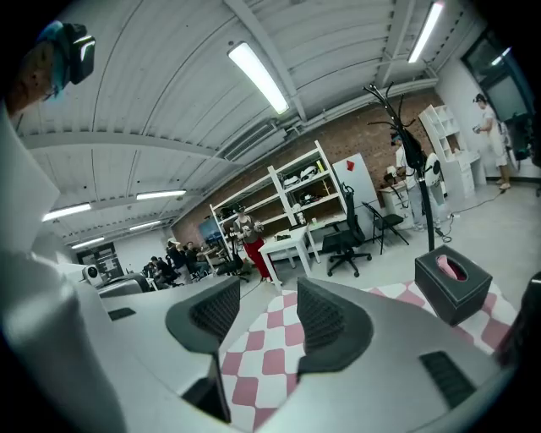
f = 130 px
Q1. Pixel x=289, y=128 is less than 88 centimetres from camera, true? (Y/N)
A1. N

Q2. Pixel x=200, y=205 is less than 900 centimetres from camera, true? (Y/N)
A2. Y

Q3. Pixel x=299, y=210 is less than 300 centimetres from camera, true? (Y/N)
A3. Y

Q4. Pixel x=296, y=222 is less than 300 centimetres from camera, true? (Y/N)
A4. Y

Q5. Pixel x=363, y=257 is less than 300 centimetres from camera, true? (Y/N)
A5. Y

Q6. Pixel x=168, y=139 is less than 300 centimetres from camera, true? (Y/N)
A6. Y

